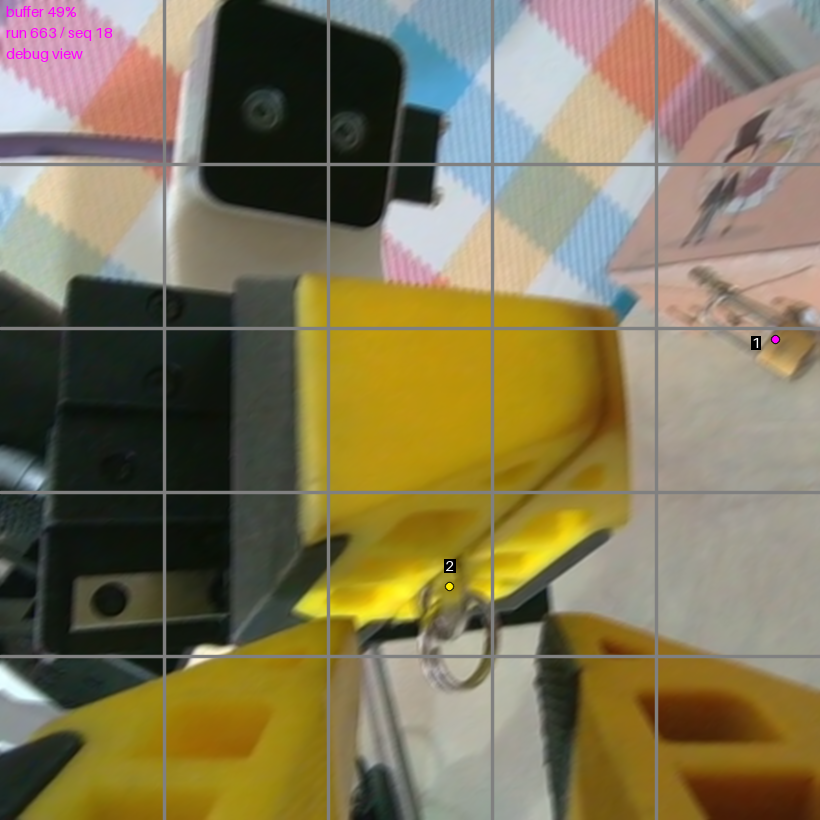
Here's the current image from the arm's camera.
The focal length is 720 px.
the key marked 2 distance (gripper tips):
10 mm
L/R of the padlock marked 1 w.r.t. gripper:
right
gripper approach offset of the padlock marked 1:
366 mm
